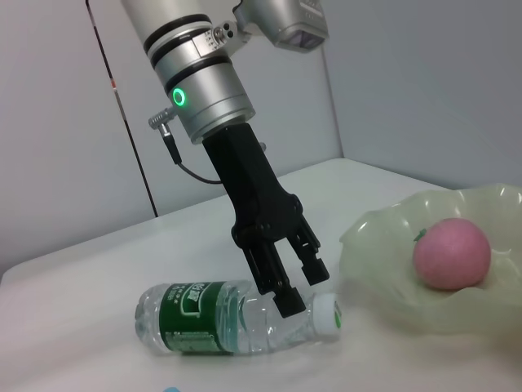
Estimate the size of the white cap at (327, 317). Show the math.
Real size: about 3.4 cm
Opposite edges: (327, 293), (327, 336)
Size in pixels = 336 - 293 = 43 px
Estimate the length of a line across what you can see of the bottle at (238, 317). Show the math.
Real size: about 18.1 cm
Opposite edges: (134, 317), (340, 317)
Size in pixels = 340 - 134 = 206 px
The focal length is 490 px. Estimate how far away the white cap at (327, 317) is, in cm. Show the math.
Distance from the camera = focal length * real size / size in pixels = 490 * 3.4 / 43 = 38.7 cm
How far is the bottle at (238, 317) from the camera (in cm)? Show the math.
Distance from the camera = focal length * real size / size in pixels = 490 * 18.1 / 206 = 43.1 cm
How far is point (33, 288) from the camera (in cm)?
65.8
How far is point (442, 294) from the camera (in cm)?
43.6
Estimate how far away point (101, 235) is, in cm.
83.3
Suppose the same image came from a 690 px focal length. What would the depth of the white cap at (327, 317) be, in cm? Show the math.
Distance from the camera = focal length * real size / size in pixels = 690 * 3.4 / 43 = 54.6 cm
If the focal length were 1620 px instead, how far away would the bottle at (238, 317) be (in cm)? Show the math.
Distance from the camera = focal length * real size / size in pixels = 1620 * 18.1 / 206 = 142.3 cm
